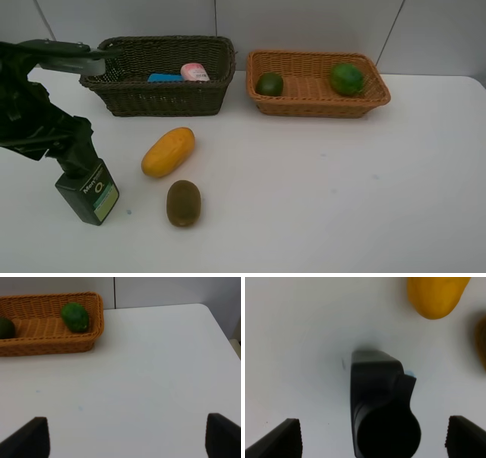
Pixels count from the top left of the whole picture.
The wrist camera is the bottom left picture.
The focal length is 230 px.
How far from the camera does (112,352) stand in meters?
0.547

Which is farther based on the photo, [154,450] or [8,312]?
[8,312]

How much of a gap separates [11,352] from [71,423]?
23.7 centimetres

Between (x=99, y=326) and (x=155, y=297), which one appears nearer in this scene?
(x=99, y=326)

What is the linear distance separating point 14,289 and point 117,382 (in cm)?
39.8

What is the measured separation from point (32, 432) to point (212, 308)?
72.4 cm

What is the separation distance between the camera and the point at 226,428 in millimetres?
104

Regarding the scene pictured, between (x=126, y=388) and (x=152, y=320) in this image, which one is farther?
(x=152, y=320)

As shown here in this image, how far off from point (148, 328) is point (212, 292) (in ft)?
0.771

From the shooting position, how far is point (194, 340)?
574 mm

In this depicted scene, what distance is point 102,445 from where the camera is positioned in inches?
15.12

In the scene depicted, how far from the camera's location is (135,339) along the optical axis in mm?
582

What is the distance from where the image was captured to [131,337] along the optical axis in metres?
0.586

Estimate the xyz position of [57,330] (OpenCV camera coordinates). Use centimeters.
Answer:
(-16.4, -10.0, 59.9)

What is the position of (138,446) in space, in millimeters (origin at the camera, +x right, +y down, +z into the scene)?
(31, 128, 382)

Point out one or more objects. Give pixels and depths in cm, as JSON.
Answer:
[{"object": "tan basket", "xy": [49, 346], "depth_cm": 51.4}, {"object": "green fruits", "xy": [75, 316], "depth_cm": 55.9}]

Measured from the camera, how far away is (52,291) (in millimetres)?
635

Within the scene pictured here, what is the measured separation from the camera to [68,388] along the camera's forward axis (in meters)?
0.472
